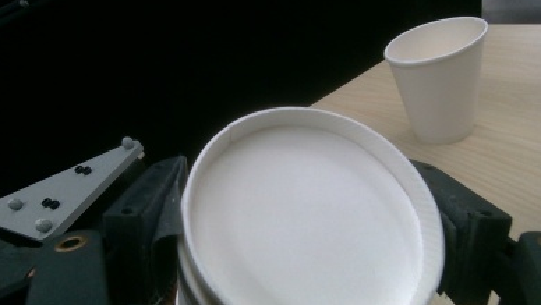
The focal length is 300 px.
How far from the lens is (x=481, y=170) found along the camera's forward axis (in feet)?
0.951

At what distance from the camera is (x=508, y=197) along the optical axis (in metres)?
0.259

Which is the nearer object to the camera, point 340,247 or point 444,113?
point 340,247

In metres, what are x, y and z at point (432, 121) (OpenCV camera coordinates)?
(0.170, -0.032, 0.322)

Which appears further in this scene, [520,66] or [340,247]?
[520,66]

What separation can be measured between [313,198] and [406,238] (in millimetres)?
26

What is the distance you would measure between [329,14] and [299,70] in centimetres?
20.8

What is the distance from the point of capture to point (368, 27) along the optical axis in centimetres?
106.0

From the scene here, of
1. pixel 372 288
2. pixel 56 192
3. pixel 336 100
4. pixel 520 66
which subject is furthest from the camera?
pixel 336 100

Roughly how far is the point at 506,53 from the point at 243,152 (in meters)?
0.489

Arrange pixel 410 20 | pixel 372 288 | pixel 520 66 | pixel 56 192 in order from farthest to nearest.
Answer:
pixel 410 20 > pixel 520 66 > pixel 56 192 > pixel 372 288

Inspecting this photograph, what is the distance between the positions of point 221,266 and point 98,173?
4.12 inches

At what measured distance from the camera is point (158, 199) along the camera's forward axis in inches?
2.91

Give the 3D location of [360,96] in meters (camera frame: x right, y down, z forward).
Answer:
(0.143, -0.089, 0.489)

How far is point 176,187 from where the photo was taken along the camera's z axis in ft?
0.273

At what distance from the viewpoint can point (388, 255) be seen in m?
0.076

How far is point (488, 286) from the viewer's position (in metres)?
0.072

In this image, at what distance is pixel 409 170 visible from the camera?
0.084 meters

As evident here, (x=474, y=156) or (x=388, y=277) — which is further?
(x=474, y=156)

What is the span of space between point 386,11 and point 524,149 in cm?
97.2

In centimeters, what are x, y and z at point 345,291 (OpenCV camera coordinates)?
(1.7, 3.3, 7.1)

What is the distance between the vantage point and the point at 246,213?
3.14 inches

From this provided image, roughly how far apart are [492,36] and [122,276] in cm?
58.8
